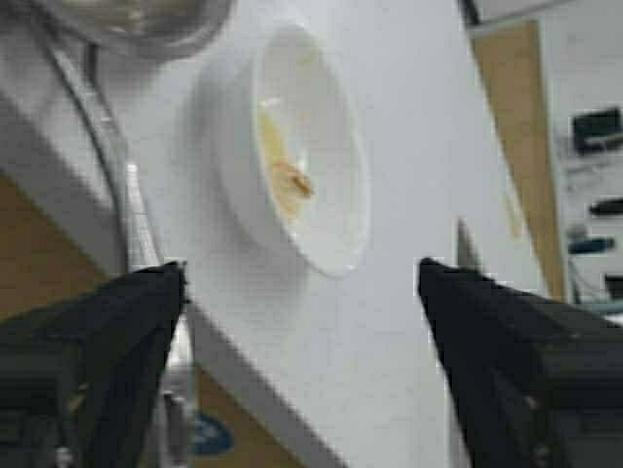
**Question:** Tell me the distance from the viewpoint to point (156, 257). No need to be exact. Write numbers in words.
**Answer:** Twenty-three centimetres

